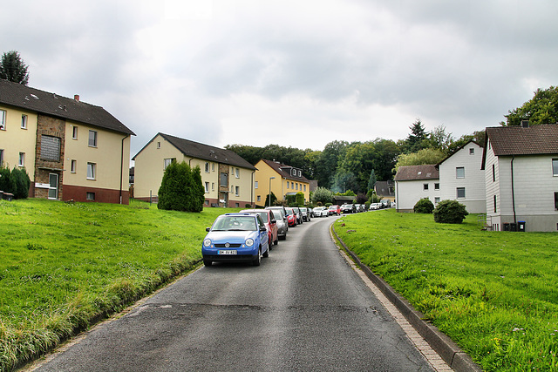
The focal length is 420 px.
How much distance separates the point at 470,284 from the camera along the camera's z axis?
7438 millimetres

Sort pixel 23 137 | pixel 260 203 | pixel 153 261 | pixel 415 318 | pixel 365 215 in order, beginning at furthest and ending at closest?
pixel 260 203, pixel 365 215, pixel 23 137, pixel 153 261, pixel 415 318

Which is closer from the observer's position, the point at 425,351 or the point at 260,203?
the point at 425,351

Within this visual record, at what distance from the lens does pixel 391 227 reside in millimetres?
27375

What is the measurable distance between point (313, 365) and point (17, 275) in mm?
6033

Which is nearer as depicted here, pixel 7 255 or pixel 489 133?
pixel 7 255

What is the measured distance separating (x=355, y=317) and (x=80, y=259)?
6751mm

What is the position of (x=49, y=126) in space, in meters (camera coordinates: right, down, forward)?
(-17.34, -4.47, 31.39)

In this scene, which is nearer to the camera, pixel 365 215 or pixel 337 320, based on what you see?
pixel 337 320

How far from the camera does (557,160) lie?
29859 millimetres

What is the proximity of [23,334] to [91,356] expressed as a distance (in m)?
0.83

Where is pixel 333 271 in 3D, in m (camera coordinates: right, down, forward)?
(1.50, 2.35, 11.43)

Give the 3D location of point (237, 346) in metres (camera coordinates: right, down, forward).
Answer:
(-0.51, 1.99, 5.16)

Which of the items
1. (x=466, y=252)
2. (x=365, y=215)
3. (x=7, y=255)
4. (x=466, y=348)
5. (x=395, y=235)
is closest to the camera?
(x=466, y=348)

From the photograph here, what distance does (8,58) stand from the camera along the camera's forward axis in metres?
52.0

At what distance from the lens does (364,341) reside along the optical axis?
5422mm

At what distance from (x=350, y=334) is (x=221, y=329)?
182cm

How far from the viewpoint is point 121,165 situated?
37.6 m

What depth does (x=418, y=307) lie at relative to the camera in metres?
6.57

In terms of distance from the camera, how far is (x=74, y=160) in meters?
33.3

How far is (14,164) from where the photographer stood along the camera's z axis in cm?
2856

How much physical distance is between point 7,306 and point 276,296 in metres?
4.45

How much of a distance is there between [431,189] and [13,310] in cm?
5699
